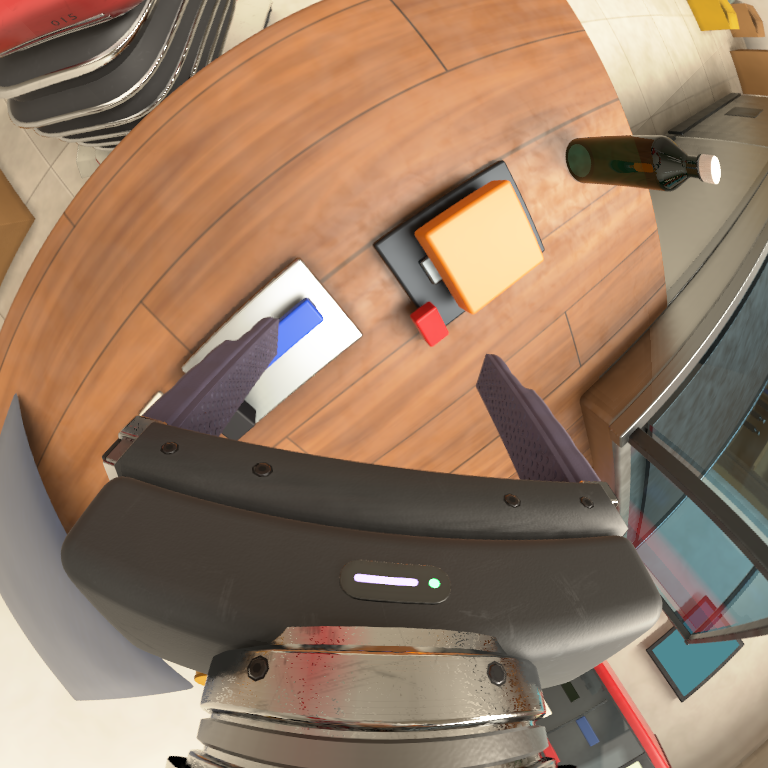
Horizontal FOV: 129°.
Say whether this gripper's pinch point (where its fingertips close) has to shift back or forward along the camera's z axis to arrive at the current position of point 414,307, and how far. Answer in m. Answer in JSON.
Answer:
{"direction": "forward", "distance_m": 0.206}

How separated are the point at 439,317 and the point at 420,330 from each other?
27mm

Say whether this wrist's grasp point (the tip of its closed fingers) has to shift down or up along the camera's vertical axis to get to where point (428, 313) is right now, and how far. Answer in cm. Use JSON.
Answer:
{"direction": "up", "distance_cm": 6.0}

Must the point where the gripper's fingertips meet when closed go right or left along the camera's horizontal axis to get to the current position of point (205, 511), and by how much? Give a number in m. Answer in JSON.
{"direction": "left", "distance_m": 0.032}

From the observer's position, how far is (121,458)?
0.200 feet

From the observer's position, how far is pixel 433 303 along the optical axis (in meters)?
0.40

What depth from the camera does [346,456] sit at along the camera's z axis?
495 mm

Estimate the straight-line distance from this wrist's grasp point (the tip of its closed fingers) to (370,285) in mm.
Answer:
202

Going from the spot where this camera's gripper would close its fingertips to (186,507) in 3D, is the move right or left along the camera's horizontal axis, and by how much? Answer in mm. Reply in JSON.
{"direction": "left", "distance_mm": 36}

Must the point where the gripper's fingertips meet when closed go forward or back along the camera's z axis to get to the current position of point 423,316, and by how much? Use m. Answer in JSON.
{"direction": "forward", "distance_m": 0.170}

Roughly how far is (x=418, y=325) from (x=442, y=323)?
3.5 cm

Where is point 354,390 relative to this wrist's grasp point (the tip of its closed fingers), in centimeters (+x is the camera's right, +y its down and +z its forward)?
(-3.7, 2.8, 23.8)

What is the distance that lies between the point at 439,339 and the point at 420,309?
5.2 centimetres

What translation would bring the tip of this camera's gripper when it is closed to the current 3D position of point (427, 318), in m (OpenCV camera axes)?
(0.051, -0.055, 0.174)

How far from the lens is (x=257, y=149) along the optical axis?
0.28 m

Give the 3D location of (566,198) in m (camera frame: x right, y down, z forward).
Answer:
(0.262, -0.266, 0.390)

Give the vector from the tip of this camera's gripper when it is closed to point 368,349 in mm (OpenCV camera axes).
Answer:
(-18, -24, 216)

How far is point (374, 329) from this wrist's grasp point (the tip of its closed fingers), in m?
0.21

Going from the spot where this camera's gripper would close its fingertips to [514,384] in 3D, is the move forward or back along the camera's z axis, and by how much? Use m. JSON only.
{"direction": "back", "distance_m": 0.039}

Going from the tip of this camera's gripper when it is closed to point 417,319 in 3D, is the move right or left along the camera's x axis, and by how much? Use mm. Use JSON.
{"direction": "right", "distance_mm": 40}
